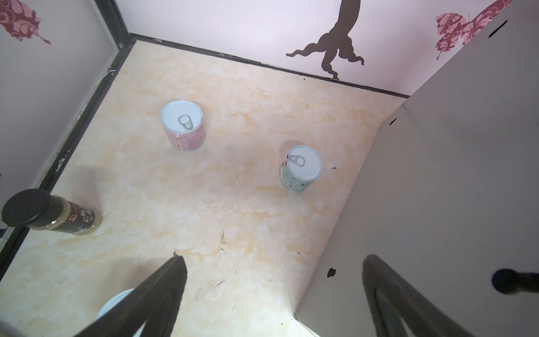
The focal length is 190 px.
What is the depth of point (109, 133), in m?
0.375
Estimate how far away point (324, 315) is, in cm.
24.3
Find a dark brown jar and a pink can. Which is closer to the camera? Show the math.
Dark brown jar: pixel (62, 211), depth ≈ 24.1 cm
Pink can: pixel (182, 121), depth ≈ 35.5 cm
Compare the depths: 24.1 < 35.5
Closer: dark brown jar
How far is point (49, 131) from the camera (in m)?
0.369
